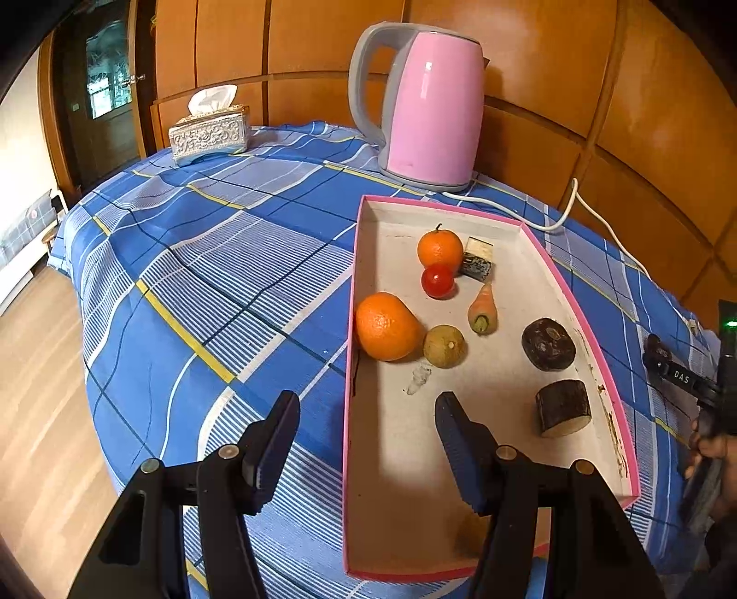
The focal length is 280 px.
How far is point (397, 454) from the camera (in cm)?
13.9
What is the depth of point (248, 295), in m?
0.20
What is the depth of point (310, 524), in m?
0.12
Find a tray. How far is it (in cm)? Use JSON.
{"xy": [405, 510], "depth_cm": 11.9}
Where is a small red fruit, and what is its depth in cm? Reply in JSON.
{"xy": [438, 284], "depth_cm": 20.4}
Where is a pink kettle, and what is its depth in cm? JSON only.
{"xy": [426, 138], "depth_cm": 30.2}
